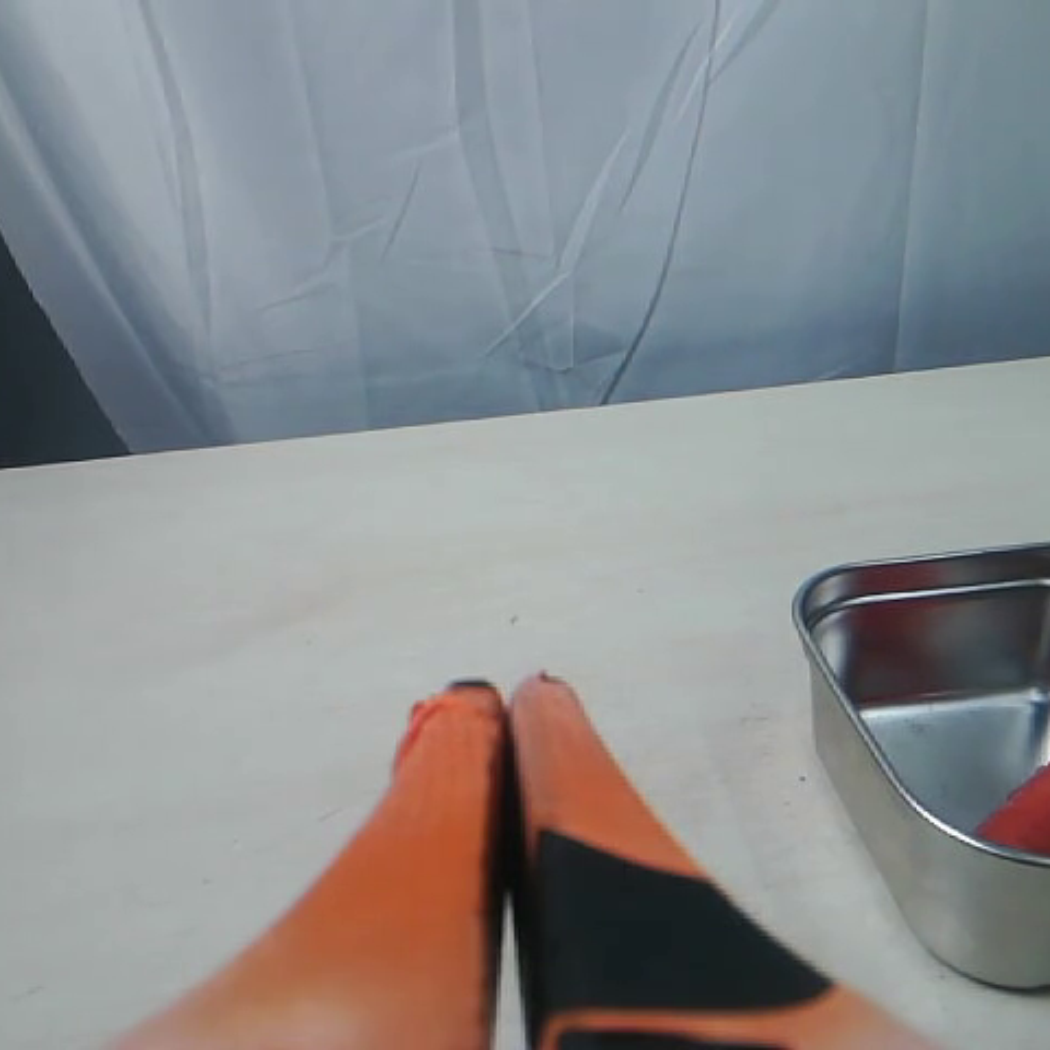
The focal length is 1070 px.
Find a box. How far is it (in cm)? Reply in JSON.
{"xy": [891, 821], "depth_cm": 32.5}
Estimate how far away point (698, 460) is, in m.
0.64
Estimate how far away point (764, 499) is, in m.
0.59
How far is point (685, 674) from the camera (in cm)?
46.1
